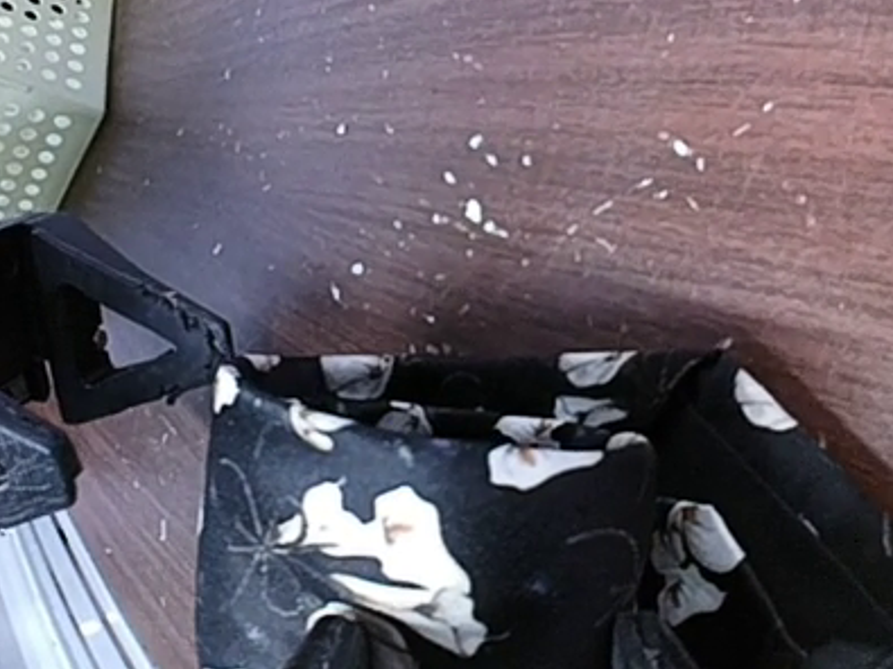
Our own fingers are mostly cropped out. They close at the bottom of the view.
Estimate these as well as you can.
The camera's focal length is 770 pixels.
(1) how do i move the hand so it points straight at the white perforated basket at <41, 57>, left/right and up/down
(A) right 24 cm, then up 3 cm
(B) right 24 cm, then down 3 cm
(C) left 24 cm, then up 3 cm
(D) left 24 cm, then down 3 cm
Solution: (C)
(2) How far should the end effector advance along its axis to be level with the white perforated basket at <41, 57>?
(A) 8 cm
(B) 60 cm
(C) 16 cm
(D) 31 cm
Solution: (D)
(3) The distance from the gripper fingertips to the fabric at <478, 509> is what? Answer in centimetres. Roughly is fine.
Solution: 3 cm
